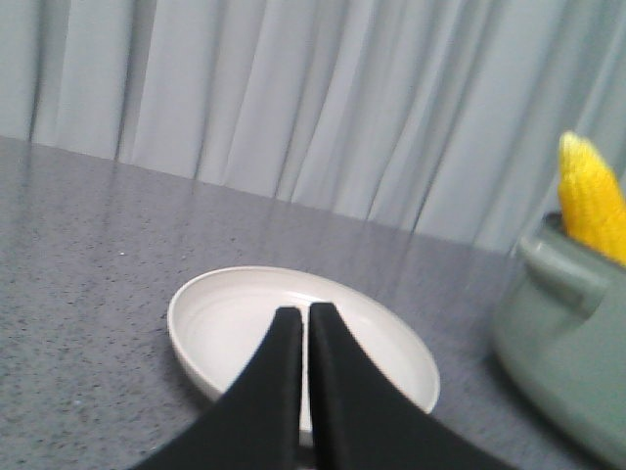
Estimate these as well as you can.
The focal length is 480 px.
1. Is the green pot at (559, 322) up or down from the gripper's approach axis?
down
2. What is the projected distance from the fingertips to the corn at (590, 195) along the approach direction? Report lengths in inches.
approximately 9.8 in
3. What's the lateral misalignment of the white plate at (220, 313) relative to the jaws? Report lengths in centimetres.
6.2 cm left
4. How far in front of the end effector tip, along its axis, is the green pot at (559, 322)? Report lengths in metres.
approximately 0.201 m
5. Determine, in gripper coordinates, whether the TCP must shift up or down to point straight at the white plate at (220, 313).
down
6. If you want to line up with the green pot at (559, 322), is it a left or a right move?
right
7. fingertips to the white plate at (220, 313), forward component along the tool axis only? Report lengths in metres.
approximately 0.223 m
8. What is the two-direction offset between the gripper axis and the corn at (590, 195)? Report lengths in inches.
8.8 in right, 2.1 in down
